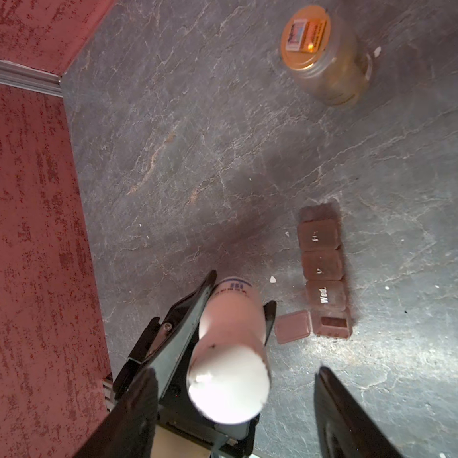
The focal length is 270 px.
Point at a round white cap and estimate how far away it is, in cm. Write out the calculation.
Pixel: (227, 377)
Edge pixels: (187, 380), (269, 386)
Size in pixels = sqrt((269 - 187)^2 + (386 - 380)^2) = 82 px
Actual size ≈ 3.1 cm
Depth = focal length * actual size / size in pixels = 270 * 3.1 / 82 = 10.2 cm
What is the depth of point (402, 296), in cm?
25.0
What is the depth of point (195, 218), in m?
0.412
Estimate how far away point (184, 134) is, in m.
0.405
